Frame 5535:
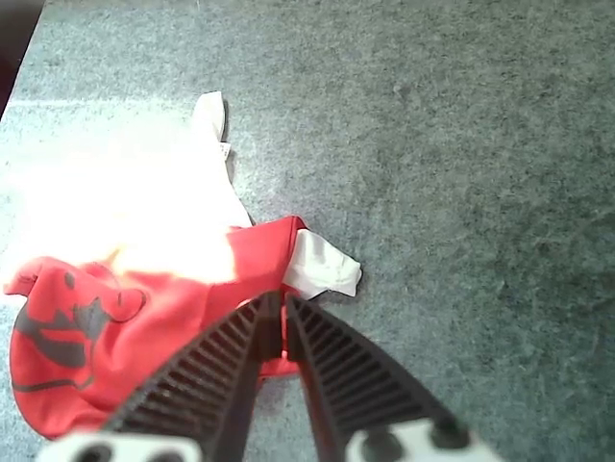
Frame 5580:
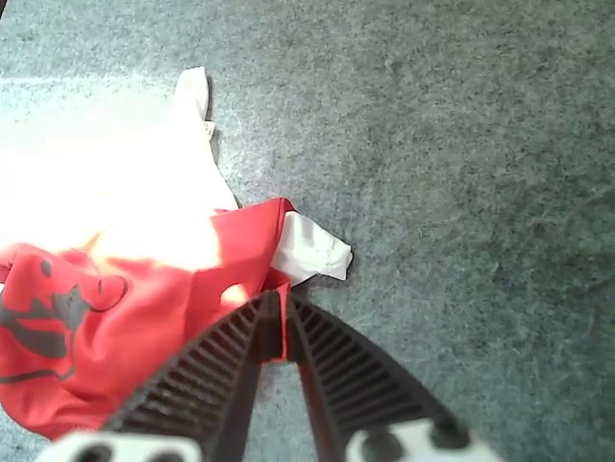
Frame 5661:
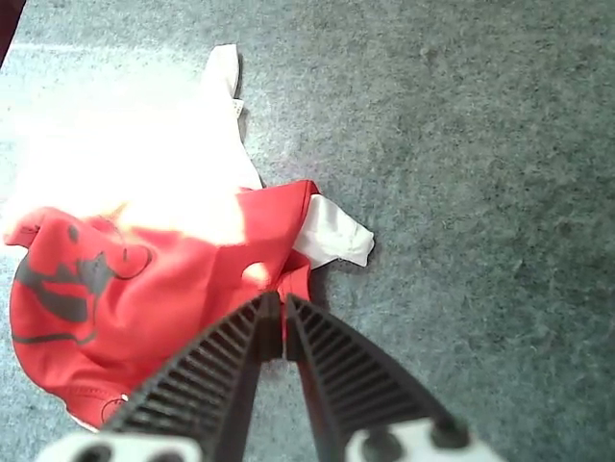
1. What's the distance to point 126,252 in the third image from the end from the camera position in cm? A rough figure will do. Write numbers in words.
Twenty-seven centimetres
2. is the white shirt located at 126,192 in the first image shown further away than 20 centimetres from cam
Yes
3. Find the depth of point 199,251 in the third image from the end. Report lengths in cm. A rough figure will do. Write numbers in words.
Twenty-seven centimetres
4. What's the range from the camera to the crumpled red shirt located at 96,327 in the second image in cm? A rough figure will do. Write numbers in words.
Twenty-three centimetres
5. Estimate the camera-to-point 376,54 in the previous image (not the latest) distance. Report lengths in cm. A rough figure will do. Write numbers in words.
Thirty-one centimetres
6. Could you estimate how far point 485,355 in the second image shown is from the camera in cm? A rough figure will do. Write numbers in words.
Twenty-five centimetres
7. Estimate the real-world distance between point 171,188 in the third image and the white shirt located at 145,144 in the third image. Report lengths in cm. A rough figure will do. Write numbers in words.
Five centimetres
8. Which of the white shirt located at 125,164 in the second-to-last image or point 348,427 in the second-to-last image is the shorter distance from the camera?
Point 348,427 in the second-to-last image
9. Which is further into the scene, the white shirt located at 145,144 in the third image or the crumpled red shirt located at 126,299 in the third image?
The white shirt
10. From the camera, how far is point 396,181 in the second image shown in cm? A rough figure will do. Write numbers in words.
Twenty-eight centimetres
